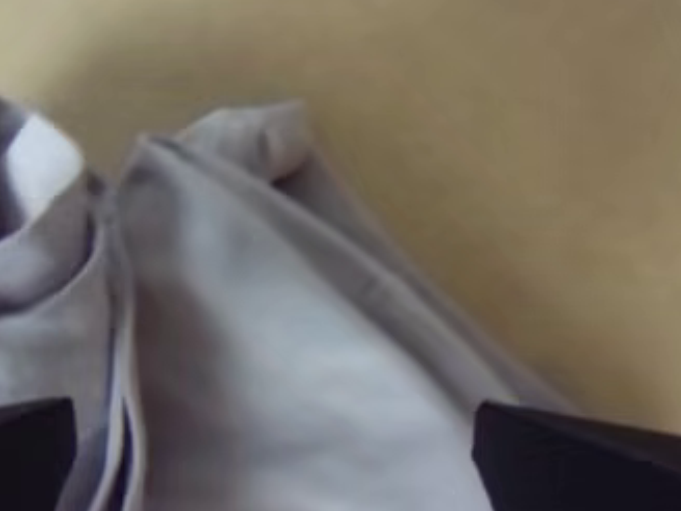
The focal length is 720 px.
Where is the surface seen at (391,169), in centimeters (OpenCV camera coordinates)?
(1.6, -2.7, 22.5)

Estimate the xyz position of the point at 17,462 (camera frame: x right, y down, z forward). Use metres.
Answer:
(-0.042, 0.028, 0.086)

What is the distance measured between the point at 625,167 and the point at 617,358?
0.06 metres

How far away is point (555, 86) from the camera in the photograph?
0.767ft

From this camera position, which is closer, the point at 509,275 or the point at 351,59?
the point at 509,275

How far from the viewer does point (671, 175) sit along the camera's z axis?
21.9cm

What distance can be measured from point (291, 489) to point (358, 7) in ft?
0.56

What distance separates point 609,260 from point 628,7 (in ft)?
0.34

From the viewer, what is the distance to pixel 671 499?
6.4 cm

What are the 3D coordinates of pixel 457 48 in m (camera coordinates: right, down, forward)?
(0.042, -0.071, 0.241)

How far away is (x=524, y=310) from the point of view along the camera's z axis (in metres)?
0.20

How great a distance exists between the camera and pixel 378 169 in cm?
22.5

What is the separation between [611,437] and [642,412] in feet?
0.42

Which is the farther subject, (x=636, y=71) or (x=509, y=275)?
(x=636, y=71)

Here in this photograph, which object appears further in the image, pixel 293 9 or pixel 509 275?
pixel 293 9

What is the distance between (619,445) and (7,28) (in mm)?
273

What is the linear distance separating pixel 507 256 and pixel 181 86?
12.4 centimetres

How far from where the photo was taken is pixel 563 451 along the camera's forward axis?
8.7 centimetres

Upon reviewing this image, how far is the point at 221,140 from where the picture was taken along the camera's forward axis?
21.2 centimetres

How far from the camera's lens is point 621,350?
0.652 feet

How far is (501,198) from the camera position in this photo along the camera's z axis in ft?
0.72
